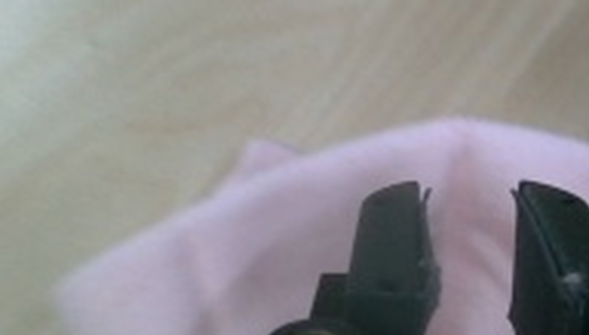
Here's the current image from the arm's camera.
(1) What's the distance to point (133, 10) from the camera position? (in centimetres)
Solution: 18.7cm
(2) what depth is point (271, 152) at
(in centimetres)
Solution: 16.1cm
(3) I want the one farther from the camera, point (19, 327) or point (7, 81).
Solution: point (7, 81)
(4) Guess how far point (535, 1) is from the lens. (in centimetres)
Solution: 18.4cm
(5) Is the camera closer to point (483, 287) than to point (105, 93)?
Solution: yes
(6) How far apart are point (483, 287) and point (133, 10) in real space, point to point? (in centimetres)
Solution: 12.2cm
(7) How far is point (535, 1) from point (19, 327)? (in centimetres)
Solution: 15.2cm
